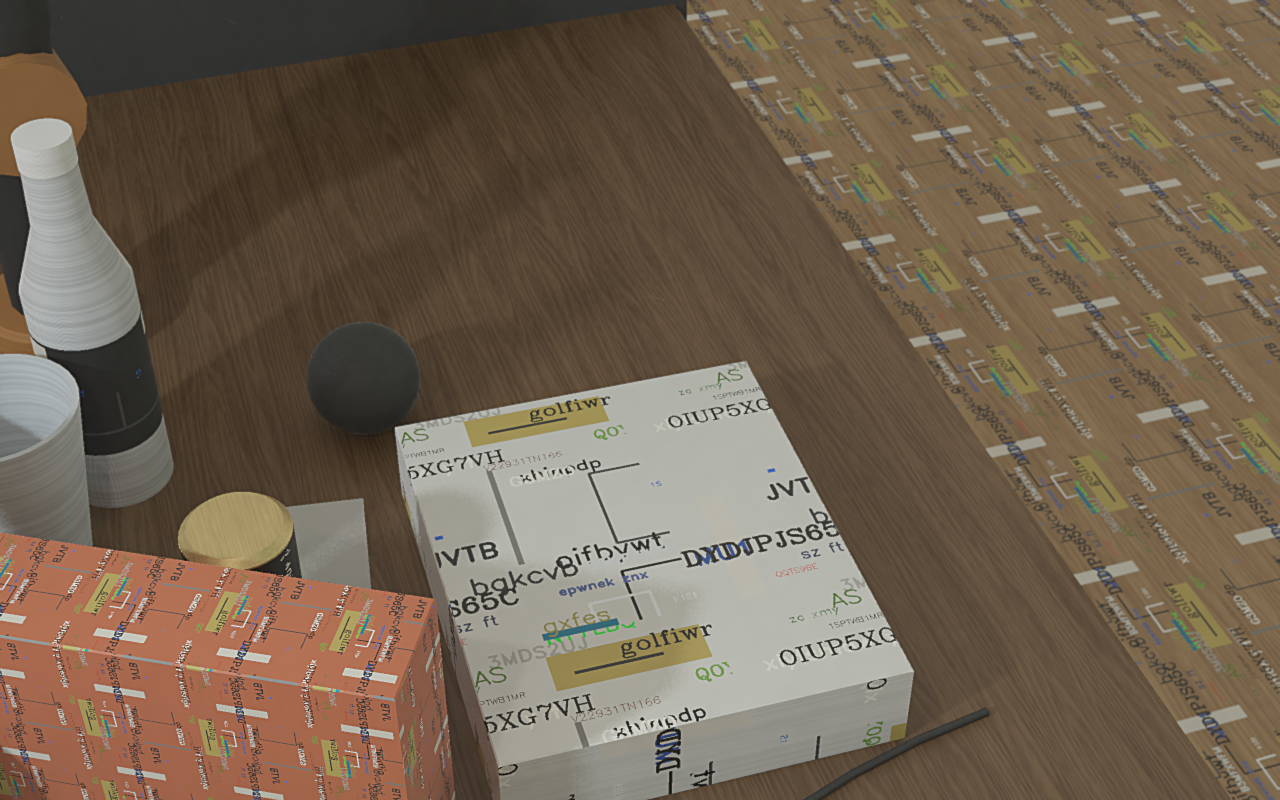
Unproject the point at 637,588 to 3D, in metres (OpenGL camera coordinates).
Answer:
(-0.001, -0.096, -0.966)

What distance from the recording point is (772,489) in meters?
1.023

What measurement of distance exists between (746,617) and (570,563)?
0.318ft

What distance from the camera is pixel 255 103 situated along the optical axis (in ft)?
4.667

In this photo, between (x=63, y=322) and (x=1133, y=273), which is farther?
(x=1133, y=273)

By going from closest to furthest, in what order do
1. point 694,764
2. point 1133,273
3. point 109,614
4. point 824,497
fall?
point 109,614
point 694,764
point 824,497
point 1133,273

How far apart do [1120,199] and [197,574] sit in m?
2.244

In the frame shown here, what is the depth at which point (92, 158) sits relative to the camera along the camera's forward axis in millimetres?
1365

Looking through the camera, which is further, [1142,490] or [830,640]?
[1142,490]

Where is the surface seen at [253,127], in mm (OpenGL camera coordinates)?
(-284, 200, -1397)

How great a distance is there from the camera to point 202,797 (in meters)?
0.850

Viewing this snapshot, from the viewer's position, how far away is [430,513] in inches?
39.70

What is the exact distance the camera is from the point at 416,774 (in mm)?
829

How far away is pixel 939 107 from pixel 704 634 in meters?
2.229

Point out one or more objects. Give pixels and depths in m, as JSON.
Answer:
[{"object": "bottle", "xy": [89, 321], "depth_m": 1.003}]

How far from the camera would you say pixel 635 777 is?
0.914m

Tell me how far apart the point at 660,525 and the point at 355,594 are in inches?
8.81

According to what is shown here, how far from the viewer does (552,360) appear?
118.9 cm
